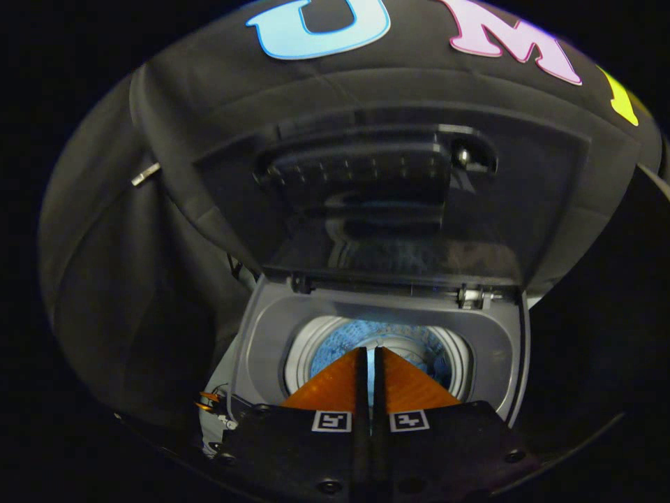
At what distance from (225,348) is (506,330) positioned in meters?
1.488

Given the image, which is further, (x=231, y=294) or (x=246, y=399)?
(x=231, y=294)

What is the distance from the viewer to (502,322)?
19.2 centimetres

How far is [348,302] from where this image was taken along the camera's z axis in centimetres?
28.8

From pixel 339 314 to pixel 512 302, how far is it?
246 mm

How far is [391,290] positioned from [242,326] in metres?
0.221

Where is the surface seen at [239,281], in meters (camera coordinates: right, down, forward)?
(-0.501, 0.172, 1.104)

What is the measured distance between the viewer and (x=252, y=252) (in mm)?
309

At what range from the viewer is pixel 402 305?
0.255 metres

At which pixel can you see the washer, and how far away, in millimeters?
(254, 349), 289 millimeters

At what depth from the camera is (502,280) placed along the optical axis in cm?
19.9

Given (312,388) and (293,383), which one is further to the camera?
(293,383)

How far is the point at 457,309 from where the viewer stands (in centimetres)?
22.5

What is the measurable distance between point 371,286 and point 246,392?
0.248 metres

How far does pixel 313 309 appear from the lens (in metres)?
0.346

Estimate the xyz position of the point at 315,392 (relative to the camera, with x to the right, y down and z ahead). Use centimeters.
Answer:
(-1.3, 7.6, 8.9)

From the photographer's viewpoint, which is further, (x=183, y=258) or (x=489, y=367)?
(x=183, y=258)

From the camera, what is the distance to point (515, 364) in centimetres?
15.8

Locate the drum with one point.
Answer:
[338,342]
